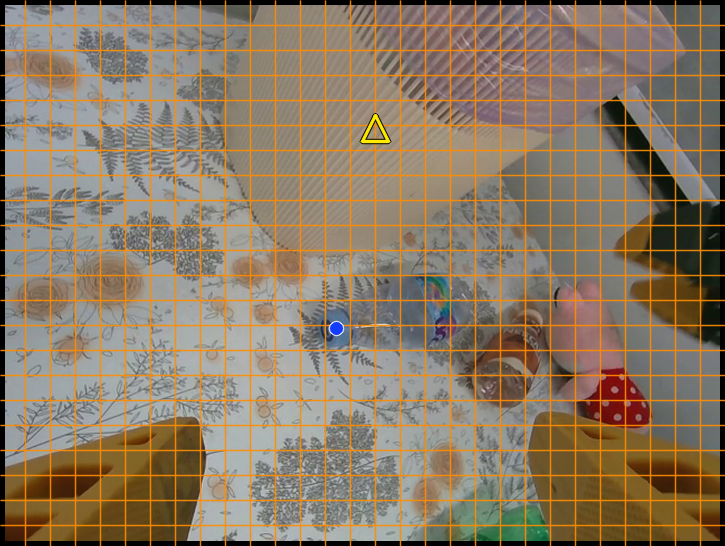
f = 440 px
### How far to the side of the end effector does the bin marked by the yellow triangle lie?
right: 0.007 m

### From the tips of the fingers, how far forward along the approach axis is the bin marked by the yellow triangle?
0.235 m

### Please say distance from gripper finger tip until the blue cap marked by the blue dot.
0.269 m

